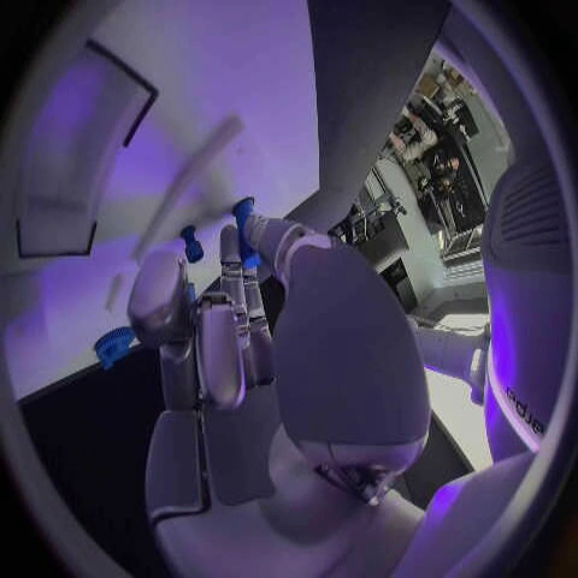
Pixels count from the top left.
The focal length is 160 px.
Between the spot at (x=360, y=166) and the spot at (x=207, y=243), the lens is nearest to the spot at (x=207, y=243).
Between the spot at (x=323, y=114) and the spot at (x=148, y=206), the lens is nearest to the spot at (x=148, y=206).
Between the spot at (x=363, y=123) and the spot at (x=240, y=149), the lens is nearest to the spot at (x=240, y=149).
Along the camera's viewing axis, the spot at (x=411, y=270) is 242 cm out.
